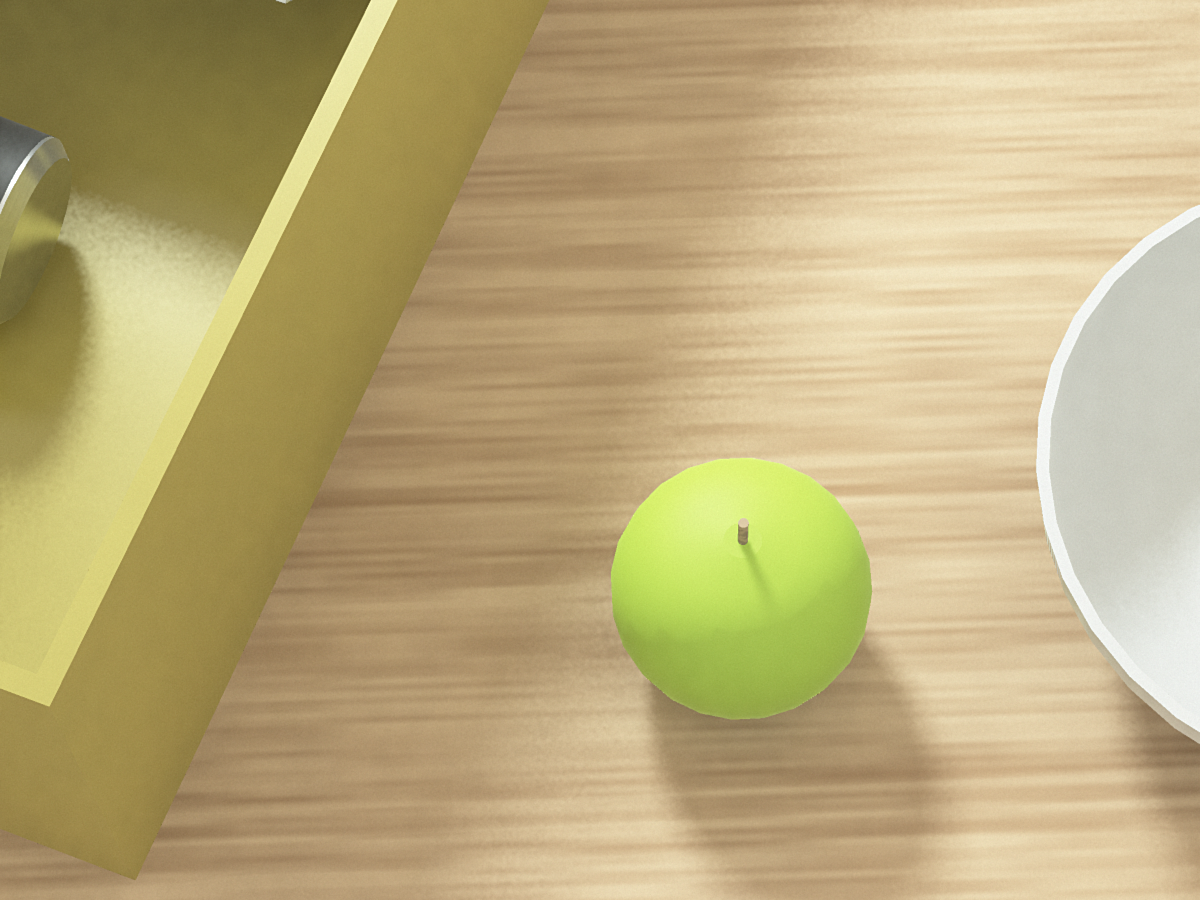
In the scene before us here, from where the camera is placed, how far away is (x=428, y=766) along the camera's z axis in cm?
81.6

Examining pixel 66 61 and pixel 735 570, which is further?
pixel 66 61

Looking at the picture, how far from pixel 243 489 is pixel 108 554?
2.96 inches

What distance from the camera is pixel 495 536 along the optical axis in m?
0.84

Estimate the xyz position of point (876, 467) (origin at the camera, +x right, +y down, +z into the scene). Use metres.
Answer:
(0.071, 0.004, 0.848)

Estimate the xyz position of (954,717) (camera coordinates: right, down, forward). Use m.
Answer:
(0.088, 0.066, 0.818)

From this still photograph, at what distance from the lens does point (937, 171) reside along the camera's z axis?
88.5 cm

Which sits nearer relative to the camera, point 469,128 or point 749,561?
point 749,561

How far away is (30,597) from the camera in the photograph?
0.83 metres

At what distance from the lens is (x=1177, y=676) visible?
31.68 inches

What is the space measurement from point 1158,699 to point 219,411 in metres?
0.23

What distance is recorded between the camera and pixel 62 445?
85.3 cm

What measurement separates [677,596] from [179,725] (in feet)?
0.41

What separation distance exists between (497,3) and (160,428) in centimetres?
18.8

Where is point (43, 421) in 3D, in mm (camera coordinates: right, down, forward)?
(-145, -7, 856)

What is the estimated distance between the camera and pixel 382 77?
2.557 feet

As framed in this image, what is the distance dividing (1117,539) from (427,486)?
17.6cm

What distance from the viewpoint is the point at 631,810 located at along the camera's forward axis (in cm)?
81.0

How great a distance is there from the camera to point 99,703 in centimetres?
73.0

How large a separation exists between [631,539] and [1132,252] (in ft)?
0.48
